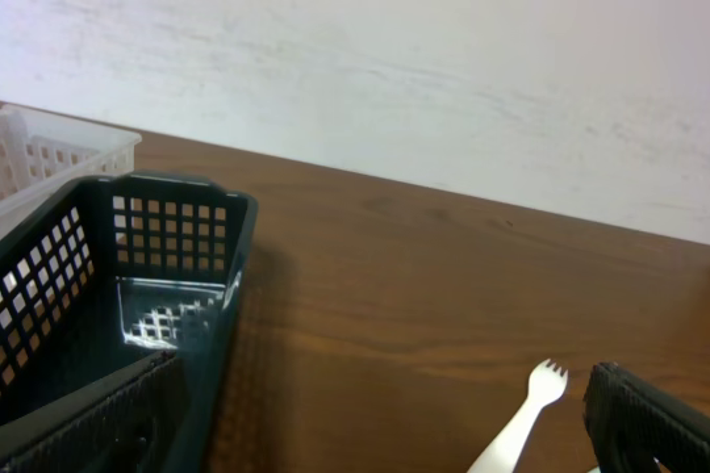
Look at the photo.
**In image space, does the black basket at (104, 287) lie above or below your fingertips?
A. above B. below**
A. above

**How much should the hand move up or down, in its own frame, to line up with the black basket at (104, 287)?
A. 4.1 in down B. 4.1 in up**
A. 4.1 in down

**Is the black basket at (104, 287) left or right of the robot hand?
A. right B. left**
B. left

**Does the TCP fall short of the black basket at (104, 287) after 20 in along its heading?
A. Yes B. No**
B. No

